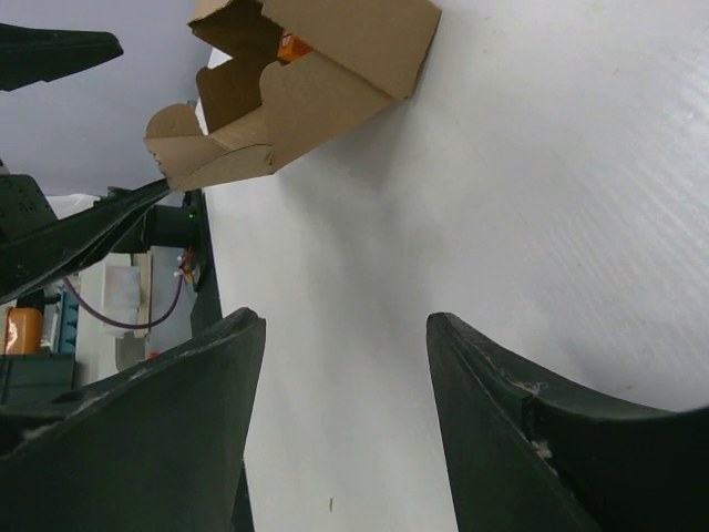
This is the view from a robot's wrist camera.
The range from the camera to the point at column 104, row 211 is 218 millimeters.
Of the point at column 394, row 143 and the point at column 151, row 22, the shallower in depth is the point at column 394, row 143.
The point at column 665, row 80 has a depth from the camera of 148 millimeters.
